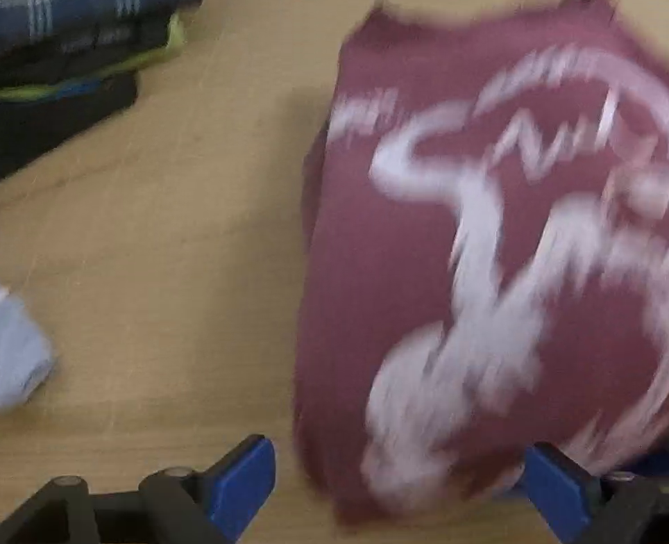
[request] Depth reading at the wooden table at (161, 249)? Answer in cm.
[reply] 40.0
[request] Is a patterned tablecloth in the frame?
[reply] No.
[request] i need the depth for the spot at pixel (175, 295)
Answer in cm.
[reply] 36.8
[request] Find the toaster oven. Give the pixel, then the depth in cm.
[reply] No toaster oven visible.
